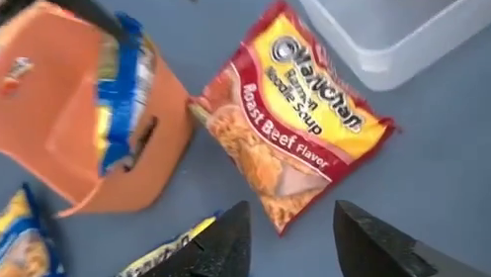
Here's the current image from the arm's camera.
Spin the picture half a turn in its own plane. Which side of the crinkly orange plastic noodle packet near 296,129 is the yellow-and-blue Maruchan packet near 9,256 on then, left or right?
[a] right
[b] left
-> [a]
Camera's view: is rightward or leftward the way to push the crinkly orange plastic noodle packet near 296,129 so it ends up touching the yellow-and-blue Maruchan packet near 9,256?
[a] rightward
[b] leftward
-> [b]
